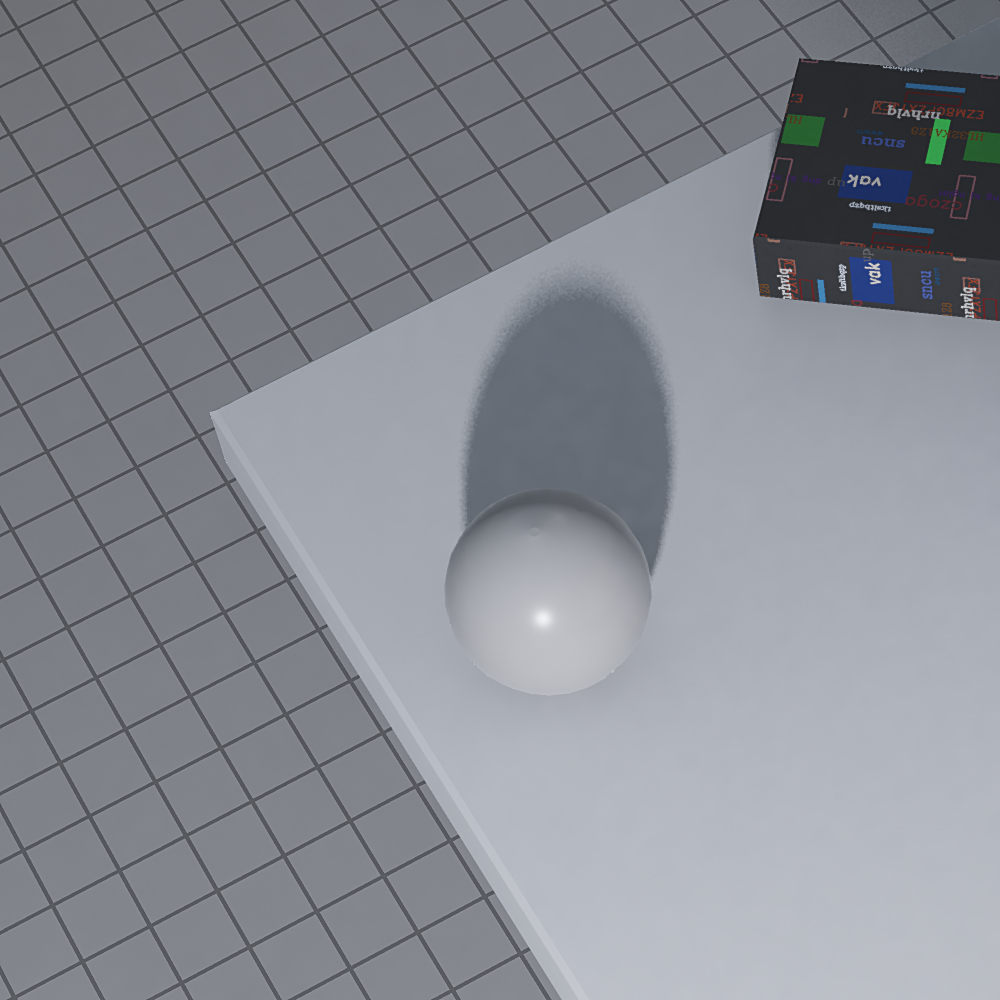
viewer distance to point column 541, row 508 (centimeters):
101
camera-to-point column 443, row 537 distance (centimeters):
108
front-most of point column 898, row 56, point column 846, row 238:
point column 846, row 238
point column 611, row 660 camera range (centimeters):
102
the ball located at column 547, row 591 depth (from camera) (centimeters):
100
